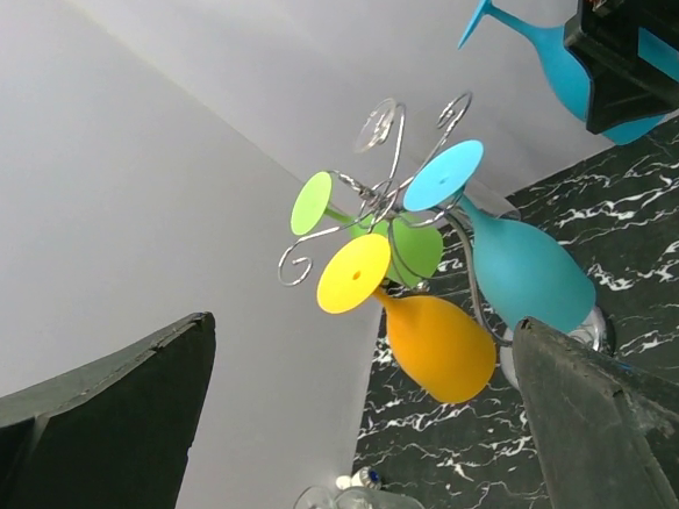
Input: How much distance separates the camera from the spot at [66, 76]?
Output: 28.0 inches.
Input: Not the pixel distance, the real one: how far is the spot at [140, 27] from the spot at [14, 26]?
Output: 6.0 inches.
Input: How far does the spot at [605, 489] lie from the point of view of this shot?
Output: 3.5 inches.
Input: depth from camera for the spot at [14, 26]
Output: 27.0 inches.
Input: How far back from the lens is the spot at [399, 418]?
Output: 30.0 inches.
